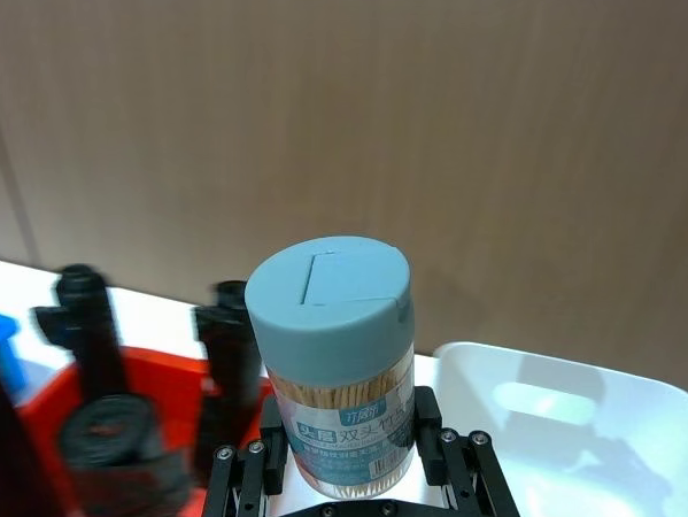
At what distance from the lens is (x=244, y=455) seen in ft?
0.448

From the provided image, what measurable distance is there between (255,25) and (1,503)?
1.313 ft

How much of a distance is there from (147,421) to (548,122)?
368mm

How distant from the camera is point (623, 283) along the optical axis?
430 mm

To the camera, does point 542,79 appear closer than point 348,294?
No

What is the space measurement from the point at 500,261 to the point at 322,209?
0.610 ft

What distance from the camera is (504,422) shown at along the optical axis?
0.382 metres

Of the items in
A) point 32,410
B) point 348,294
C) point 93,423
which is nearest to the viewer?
point 348,294

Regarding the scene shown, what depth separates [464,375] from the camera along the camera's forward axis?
0.370m

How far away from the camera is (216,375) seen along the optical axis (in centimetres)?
31.9

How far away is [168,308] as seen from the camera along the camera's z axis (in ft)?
1.855

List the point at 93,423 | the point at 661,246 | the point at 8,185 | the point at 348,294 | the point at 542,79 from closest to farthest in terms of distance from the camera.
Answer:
the point at 348,294 < the point at 93,423 < the point at 542,79 < the point at 661,246 < the point at 8,185

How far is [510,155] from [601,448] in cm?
25.8

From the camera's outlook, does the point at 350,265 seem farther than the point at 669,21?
No

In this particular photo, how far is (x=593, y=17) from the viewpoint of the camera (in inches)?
13.43

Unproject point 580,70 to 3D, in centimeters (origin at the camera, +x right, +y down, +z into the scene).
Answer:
(18.6, -14.8, 35.8)

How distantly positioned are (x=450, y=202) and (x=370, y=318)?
345mm

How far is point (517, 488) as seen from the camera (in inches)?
14.81

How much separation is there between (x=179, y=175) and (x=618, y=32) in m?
0.419

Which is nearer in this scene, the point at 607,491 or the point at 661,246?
the point at 607,491

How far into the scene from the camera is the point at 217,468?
13.0 cm

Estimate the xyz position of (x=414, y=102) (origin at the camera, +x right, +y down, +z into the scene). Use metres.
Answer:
(0.061, -0.137, 0.400)

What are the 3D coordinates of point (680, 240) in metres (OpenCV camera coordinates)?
(0.297, -0.016, 0.399)
